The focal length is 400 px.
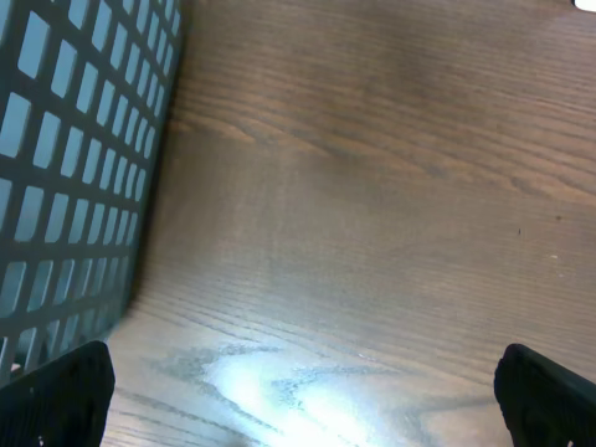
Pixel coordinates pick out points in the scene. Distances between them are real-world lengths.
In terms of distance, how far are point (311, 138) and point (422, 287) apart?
0.17 m

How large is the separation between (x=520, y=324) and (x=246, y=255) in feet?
0.84

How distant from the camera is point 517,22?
1.252 ft

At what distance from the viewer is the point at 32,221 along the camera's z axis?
7.59 inches

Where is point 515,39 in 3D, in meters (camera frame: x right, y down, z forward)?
(0.208, -0.176, 0.380)

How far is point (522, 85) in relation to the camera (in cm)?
37.7

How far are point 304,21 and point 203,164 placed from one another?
0.17 metres

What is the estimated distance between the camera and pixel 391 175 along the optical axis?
14.78 inches

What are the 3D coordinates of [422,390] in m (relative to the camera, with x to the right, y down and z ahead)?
(0.112, 0.150, 0.359)

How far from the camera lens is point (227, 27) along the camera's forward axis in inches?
15.54

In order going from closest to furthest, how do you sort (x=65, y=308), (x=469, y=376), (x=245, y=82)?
(x=65, y=308) → (x=469, y=376) → (x=245, y=82)

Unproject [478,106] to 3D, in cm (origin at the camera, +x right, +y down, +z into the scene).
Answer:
(17.0, -11.1, 37.7)

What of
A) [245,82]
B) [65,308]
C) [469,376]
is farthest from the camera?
[245,82]

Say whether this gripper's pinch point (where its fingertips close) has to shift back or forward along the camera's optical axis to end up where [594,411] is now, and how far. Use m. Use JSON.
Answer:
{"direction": "back", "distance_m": 0.030}

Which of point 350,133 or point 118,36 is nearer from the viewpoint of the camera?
point 118,36

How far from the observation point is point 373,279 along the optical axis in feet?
1.21

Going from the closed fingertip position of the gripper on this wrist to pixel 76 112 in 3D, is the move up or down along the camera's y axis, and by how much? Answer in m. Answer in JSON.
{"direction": "up", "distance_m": 0.092}

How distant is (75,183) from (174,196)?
0.16m

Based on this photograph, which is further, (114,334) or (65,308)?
(114,334)

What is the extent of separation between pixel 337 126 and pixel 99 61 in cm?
21.5

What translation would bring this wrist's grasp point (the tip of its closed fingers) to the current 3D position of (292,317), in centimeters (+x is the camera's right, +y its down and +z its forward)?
(-0.5, 5.2, 27.4)

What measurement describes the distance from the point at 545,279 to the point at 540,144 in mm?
125

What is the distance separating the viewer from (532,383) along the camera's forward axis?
81 mm

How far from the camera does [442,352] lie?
0.36 m

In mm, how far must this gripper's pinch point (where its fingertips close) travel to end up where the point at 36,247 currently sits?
167

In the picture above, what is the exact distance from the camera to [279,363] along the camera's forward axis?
0.37 meters

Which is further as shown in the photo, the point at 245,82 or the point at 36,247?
the point at 245,82
